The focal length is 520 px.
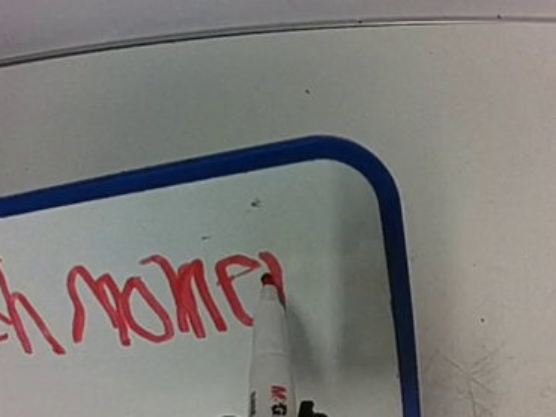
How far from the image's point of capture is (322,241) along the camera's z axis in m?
0.14

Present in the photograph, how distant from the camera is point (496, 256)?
31.9 cm

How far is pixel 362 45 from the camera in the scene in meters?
0.48

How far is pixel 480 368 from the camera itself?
27.8cm

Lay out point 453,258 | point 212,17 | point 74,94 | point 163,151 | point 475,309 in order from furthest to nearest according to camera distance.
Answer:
point 212,17 → point 74,94 → point 163,151 → point 453,258 → point 475,309

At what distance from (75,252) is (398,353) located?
10.2cm

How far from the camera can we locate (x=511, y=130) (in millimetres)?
379

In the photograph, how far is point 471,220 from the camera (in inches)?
13.37

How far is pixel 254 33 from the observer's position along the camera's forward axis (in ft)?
1.83

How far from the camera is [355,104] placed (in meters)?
0.43

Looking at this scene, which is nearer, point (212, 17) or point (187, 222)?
point (187, 222)

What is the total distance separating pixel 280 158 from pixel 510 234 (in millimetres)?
249

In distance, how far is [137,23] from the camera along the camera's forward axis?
59.2 cm

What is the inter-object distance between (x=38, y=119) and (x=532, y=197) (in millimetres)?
486

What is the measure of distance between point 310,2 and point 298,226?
0.46 m

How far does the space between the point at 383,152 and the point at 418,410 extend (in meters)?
0.26

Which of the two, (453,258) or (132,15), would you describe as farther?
(132,15)

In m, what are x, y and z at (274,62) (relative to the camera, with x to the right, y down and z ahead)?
(-0.004, -0.141, 0.490)

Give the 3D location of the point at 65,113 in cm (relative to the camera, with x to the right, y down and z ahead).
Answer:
(-22.7, -9.9, 51.5)

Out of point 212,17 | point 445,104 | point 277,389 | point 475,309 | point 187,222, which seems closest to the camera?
point 277,389

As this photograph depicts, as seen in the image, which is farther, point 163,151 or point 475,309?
point 163,151

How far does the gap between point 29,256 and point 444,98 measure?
0.36 meters

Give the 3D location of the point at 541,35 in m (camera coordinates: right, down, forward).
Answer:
(0.258, -0.165, 0.442)
